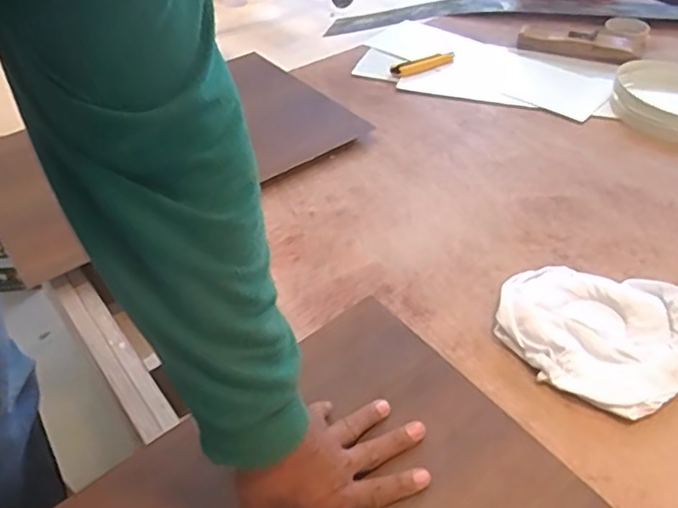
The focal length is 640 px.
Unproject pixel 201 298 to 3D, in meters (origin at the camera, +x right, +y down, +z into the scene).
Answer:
(-0.075, 0.023, 0.358)

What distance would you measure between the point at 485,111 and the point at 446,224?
0.303 m

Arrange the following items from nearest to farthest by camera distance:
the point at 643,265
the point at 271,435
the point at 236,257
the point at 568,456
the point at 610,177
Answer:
the point at 236,257, the point at 271,435, the point at 568,456, the point at 643,265, the point at 610,177

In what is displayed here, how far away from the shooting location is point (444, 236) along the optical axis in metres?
0.838

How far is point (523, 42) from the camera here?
47.93 inches

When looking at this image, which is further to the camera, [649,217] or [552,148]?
[552,148]

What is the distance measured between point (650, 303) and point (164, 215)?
0.567 m

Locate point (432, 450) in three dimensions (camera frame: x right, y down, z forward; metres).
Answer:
(0.087, 0.178, 0.601)

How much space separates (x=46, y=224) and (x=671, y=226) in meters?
0.864

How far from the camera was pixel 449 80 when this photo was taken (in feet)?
3.999

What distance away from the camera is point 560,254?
2.585ft

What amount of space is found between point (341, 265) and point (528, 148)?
0.377 m

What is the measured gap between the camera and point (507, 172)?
928mm

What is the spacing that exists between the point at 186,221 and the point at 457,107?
82.3cm

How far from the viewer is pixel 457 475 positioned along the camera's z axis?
23.04 inches

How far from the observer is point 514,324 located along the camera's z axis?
26.92 inches

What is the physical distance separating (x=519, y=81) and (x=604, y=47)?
0.574 ft

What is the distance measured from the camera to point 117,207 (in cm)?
31.7

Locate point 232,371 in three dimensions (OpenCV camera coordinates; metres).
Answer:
(-0.063, 0.070, 0.398)

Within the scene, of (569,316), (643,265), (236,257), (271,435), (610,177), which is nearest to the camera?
(236,257)

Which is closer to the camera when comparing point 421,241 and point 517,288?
point 517,288

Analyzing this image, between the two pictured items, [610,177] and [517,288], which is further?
[610,177]

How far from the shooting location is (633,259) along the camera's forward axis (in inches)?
31.09
